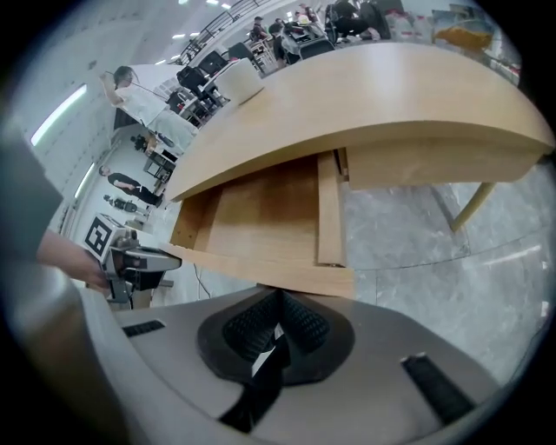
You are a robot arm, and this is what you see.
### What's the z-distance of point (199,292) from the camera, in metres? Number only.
0.771

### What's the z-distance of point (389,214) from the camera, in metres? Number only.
0.425

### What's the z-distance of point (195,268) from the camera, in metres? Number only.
0.880

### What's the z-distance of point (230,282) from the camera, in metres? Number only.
0.674

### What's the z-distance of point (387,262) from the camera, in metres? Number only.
0.371

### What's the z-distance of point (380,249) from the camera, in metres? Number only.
0.400

